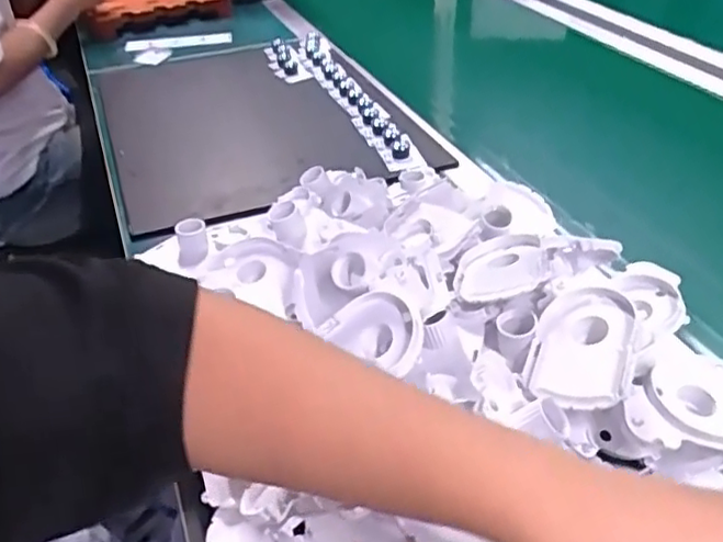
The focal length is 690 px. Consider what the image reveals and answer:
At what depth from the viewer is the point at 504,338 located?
0.450m

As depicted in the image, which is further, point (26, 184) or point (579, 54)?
point (579, 54)

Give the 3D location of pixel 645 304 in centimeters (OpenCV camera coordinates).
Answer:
(19.8, 2.3, 47.3)

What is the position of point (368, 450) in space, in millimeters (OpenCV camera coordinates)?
(3, 72, 277)

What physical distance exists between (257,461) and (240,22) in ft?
3.285

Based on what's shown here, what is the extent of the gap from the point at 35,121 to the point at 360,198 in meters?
0.741

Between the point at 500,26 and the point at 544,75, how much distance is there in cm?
15.3

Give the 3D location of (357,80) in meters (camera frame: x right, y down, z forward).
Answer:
(-0.005, -0.251, 0.912)

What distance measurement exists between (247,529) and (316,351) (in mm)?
186

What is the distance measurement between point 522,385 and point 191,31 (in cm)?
91.9

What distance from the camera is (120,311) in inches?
11.14

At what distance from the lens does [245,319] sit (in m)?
0.291

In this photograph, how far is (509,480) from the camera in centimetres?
25.5

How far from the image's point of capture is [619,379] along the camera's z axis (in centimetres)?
39.8

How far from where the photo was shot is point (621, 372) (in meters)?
0.401

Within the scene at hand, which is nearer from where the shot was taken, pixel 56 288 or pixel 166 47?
pixel 56 288

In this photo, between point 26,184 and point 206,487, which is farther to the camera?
point 26,184

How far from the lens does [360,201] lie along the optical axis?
0.615 meters

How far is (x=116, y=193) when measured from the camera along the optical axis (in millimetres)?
1169

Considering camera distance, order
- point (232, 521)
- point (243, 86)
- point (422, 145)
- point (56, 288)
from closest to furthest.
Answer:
point (56, 288) → point (232, 521) → point (422, 145) → point (243, 86)

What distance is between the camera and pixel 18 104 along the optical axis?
1073 millimetres

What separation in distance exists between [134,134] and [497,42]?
27.47 inches

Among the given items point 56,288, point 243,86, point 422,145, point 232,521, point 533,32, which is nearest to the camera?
point 56,288
